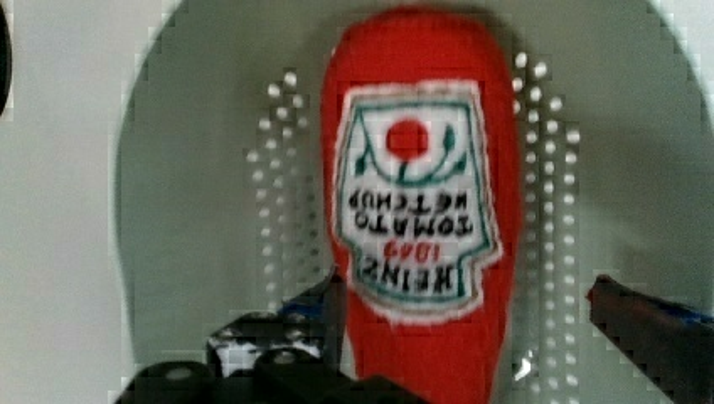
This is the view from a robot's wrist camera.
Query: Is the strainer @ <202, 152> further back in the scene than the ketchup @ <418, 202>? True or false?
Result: true
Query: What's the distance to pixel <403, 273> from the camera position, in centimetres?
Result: 17
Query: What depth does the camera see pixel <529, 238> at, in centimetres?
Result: 20
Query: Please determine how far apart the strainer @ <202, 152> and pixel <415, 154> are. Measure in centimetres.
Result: 8
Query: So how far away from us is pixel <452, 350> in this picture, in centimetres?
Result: 17
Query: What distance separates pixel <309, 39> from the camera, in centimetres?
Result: 19
